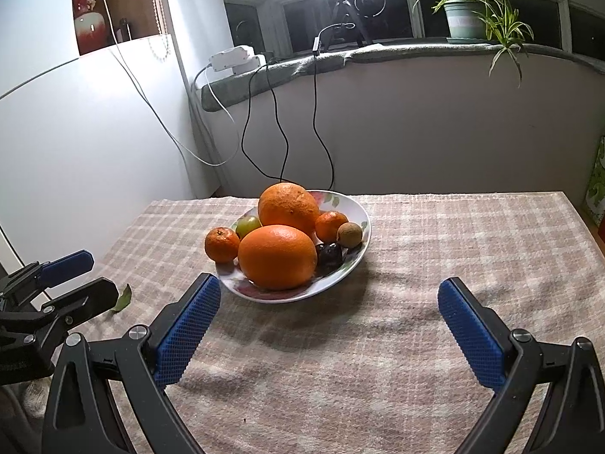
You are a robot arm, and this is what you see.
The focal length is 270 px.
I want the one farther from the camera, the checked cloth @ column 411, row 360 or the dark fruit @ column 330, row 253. The dark fruit is the more distant one.
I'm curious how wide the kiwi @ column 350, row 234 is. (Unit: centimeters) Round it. About 3 cm.
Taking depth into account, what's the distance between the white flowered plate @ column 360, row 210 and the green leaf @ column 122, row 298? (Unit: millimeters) 356 mm or so.
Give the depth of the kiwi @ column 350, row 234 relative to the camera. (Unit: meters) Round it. I'd say 0.26 m.
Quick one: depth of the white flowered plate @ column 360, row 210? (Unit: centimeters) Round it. Around 30 cm.
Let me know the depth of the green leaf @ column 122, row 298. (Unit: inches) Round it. The green leaf @ column 122, row 298 sits about 11 in away.
